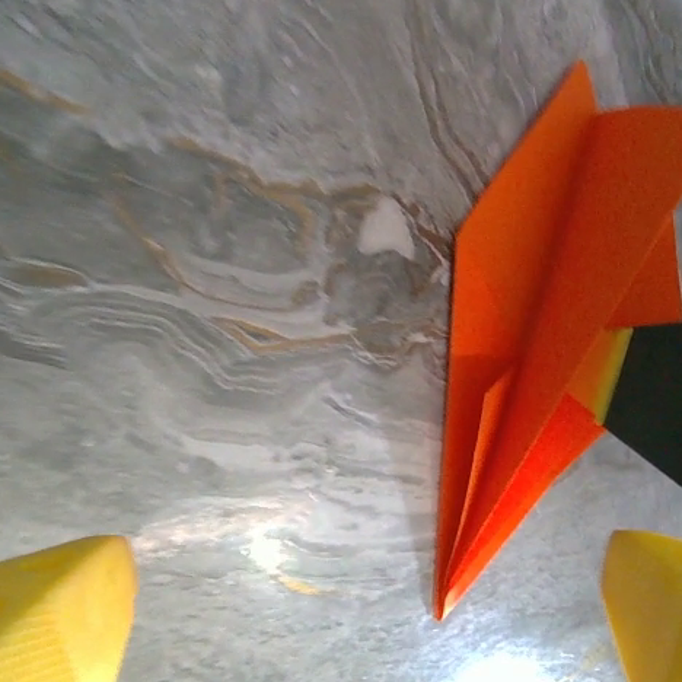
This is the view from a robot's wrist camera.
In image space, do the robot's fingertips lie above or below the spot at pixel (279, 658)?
The robot's fingertips appear above the spot at pixel (279, 658) in the picture.
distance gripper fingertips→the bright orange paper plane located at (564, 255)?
Estimated at 15.8 cm.
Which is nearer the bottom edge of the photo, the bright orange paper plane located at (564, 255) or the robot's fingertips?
The robot's fingertips are nearer the bottom of the photo than the bright orange paper plane located at (564, 255).
